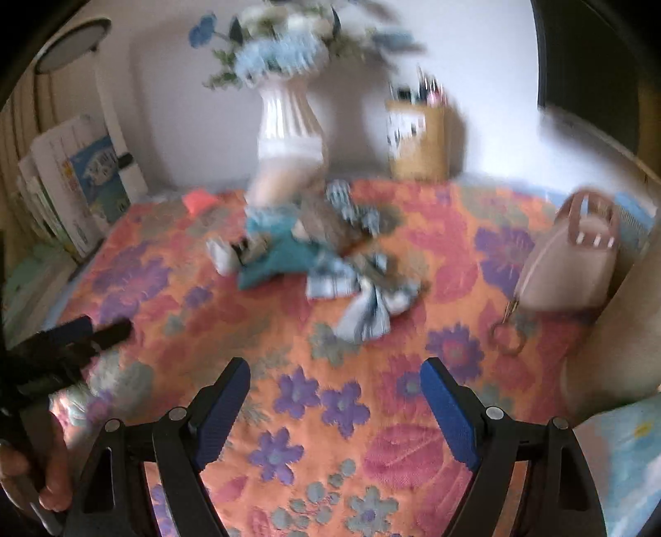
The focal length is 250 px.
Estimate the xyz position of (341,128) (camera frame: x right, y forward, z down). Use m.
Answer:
(0.014, 0.343, -0.261)

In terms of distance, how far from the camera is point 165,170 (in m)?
0.408

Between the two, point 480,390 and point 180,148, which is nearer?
point 480,390

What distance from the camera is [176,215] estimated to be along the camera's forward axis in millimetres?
338

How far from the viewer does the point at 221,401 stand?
0.077m

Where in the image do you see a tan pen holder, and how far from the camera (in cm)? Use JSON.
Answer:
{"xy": [417, 140], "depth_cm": 27.0}

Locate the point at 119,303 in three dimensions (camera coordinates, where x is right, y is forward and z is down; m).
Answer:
(-0.242, 0.213, 0.012)

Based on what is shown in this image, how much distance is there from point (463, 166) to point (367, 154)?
0.169 meters

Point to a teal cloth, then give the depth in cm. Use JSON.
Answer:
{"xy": [285, 256], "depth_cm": 20.8}

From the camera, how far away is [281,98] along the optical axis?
0.225 metres

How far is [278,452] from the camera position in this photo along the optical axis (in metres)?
0.116

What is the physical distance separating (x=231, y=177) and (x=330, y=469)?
18.96 inches

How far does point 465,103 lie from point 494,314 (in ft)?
1.135

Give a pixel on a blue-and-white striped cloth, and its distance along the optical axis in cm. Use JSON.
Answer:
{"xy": [364, 298], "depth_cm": 17.3}

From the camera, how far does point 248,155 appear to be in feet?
1.277

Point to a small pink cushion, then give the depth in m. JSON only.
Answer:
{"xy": [199, 199], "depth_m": 0.312}

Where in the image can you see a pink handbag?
(574, 264)

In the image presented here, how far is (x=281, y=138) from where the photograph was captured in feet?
0.824

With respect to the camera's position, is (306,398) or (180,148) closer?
(306,398)

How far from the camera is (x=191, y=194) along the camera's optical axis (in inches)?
12.65

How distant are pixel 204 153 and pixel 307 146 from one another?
28.2 centimetres

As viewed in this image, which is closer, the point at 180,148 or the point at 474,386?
the point at 474,386
